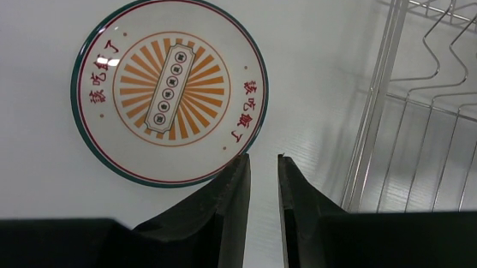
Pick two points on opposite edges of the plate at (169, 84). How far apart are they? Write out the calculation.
Real span: about 20.2 cm
Opposite edges: (91, 150), (245, 30)
Span in pixels = sqrt((245 - 91)^2 + (150 - 30)^2) = 195 px
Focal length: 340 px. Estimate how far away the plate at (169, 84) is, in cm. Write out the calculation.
Depth = focal length * real span / span in pixels = 340 * 20.2 / 195 = 35.2 cm
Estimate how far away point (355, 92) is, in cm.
37.9
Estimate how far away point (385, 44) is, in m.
0.385
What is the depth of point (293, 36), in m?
0.378
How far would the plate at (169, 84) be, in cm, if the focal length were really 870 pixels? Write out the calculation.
Depth = focal length * real span / span in pixels = 870 * 20.2 / 195 = 90.1 cm
